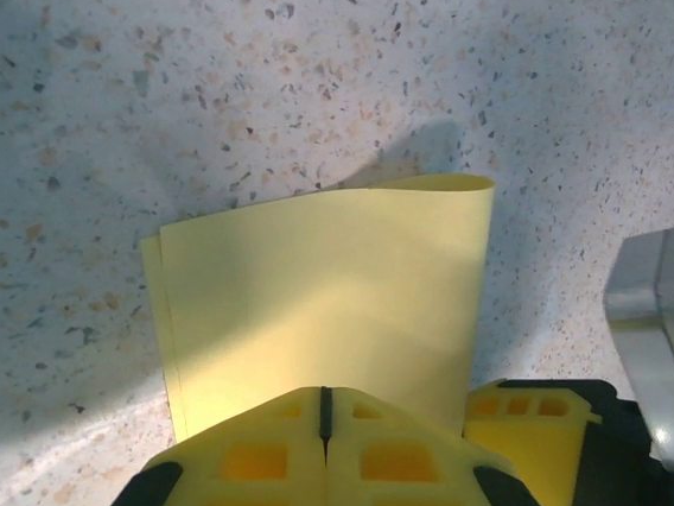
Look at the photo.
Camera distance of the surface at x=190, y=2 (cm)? I'd say 7.8 cm.
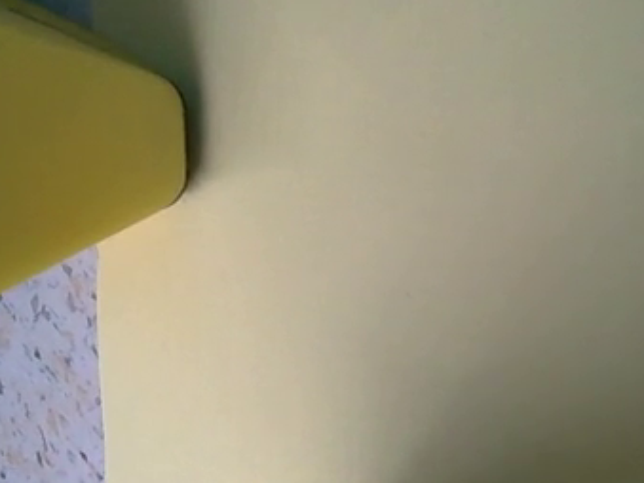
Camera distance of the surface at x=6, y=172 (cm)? I'd say 7.9 cm.
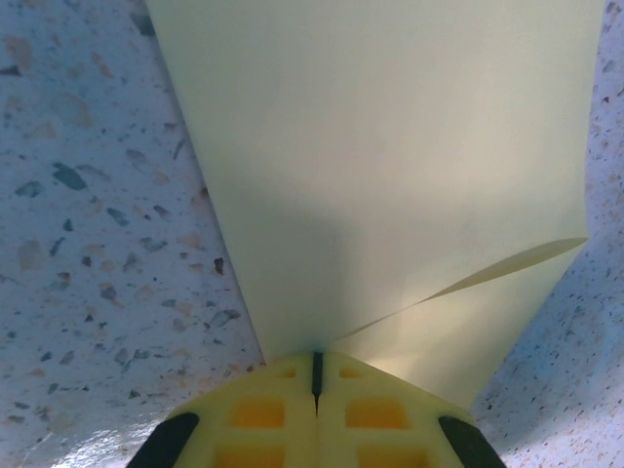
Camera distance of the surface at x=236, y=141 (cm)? I'd say 6.7 cm.
